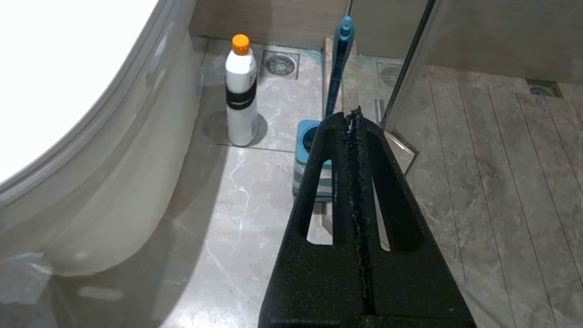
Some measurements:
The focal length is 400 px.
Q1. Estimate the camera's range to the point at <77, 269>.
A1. Approximately 71.0 centimeters.

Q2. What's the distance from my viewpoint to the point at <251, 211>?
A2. About 83.6 centimeters from the camera.

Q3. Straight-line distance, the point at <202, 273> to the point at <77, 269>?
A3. I get 21.0 centimeters.

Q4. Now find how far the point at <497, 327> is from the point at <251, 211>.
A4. It comes to 50.6 centimeters.

